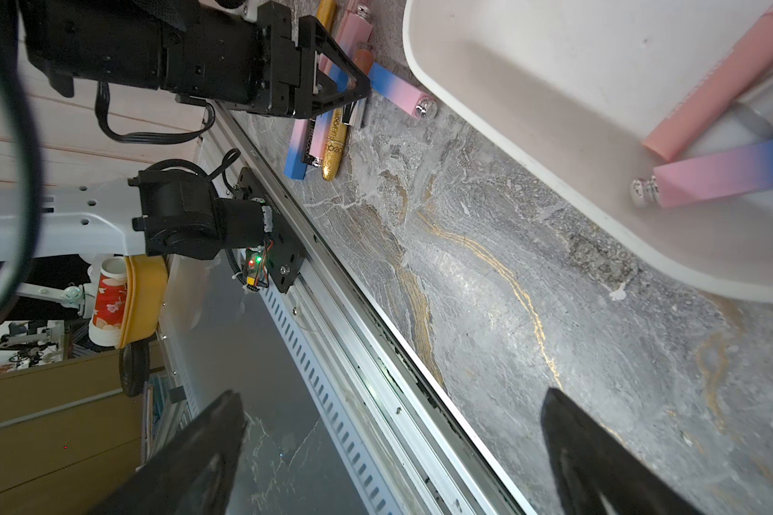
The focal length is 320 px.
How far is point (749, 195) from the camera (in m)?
0.152
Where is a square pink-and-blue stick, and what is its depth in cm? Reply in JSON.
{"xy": [763, 166], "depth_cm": 13.8}
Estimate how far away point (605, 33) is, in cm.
19.1
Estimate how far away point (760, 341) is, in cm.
15.2
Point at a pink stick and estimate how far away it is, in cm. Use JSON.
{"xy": [725, 76], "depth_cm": 14.7}
